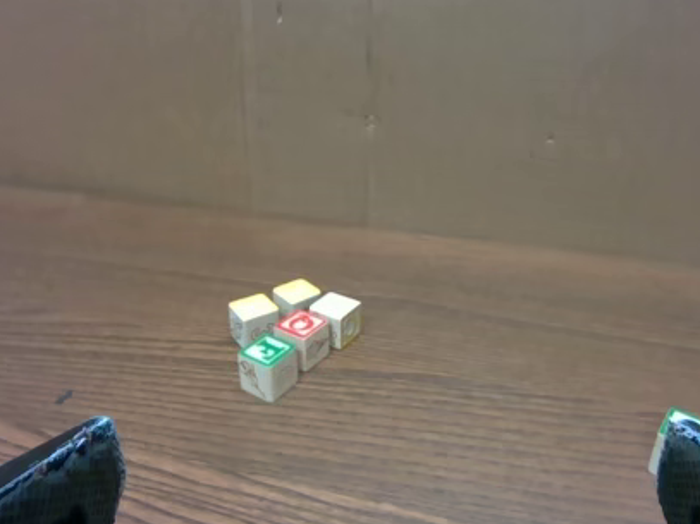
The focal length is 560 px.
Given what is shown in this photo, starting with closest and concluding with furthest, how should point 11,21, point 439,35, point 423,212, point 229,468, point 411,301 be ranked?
point 229,468 → point 411,301 → point 439,35 → point 423,212 → point 11,21

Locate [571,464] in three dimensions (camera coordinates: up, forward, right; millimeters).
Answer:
(-122, 330, 134)

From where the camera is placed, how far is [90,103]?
0.714m

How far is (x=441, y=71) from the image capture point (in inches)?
22.10

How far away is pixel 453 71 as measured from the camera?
558 millimetres

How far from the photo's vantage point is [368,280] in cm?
53.6

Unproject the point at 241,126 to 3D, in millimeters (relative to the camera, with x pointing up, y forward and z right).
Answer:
(159, 656, -125)

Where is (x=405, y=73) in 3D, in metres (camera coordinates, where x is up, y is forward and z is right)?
(0.197, 0.573, 0.058)

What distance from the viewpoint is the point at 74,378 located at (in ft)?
1.356

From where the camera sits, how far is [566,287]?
52.0cm

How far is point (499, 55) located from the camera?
53.8 centimetres

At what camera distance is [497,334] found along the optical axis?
454mm

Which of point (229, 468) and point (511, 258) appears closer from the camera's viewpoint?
point (229, 468)

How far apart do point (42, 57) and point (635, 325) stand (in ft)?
2.435

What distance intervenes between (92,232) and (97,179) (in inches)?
5.79

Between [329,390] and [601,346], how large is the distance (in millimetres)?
219

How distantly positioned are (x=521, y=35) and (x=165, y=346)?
42.8 centimetres

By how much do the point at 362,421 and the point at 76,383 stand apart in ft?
0.672

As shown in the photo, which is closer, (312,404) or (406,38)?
(312,404)

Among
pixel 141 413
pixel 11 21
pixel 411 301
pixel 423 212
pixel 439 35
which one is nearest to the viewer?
pixel 141 413

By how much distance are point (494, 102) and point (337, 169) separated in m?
0.190

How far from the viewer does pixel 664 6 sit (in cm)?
47.6

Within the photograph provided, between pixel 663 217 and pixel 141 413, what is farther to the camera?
pixel 663 217
